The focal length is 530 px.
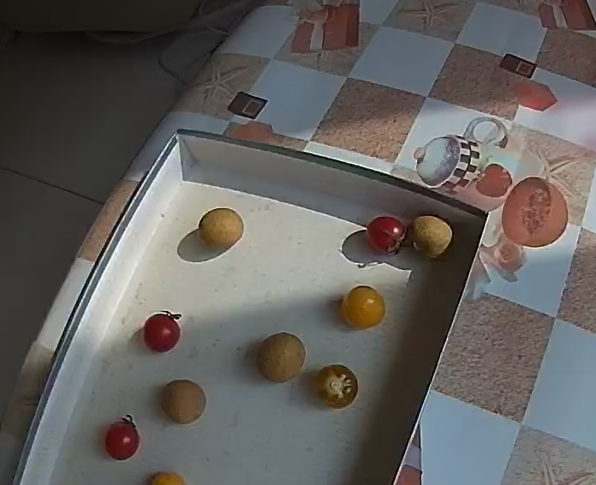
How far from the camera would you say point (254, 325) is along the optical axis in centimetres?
30.9

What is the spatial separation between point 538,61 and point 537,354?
0.239 meters

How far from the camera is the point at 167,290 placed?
33.3cm

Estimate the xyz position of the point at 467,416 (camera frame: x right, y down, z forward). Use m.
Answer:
(0.092, 0.093, 0.264)

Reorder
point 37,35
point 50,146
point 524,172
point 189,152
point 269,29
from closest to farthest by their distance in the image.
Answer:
point 524,172
point 189,152
point 269,29
point 50,146
point 37,35

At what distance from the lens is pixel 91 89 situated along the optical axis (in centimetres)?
133.2

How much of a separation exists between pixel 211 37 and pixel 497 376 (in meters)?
1.256

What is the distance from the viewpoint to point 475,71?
374 millimetres

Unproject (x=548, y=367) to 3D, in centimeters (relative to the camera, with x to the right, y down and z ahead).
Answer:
(14.0, 6.6, 26.6)

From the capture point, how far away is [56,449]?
11.82 inches

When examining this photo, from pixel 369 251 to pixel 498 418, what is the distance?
4.90 inches

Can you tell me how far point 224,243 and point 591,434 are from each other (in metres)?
0.243

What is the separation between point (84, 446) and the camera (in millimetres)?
299

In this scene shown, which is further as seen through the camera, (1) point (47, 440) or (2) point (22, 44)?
(2) point (22, 44)

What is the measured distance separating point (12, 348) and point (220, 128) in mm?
912

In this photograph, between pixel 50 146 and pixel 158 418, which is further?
pixel 50 146

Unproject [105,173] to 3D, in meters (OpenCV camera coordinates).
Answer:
(-0.447, -0.179, 1.173)

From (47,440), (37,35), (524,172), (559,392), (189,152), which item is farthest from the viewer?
(37,35)

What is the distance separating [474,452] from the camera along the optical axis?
0.254 meters

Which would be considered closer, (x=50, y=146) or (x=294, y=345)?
(x=294, y=345)

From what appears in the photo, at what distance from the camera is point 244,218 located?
0.345 m

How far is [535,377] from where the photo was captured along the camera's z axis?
0.265m

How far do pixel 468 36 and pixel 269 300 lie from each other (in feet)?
0.873
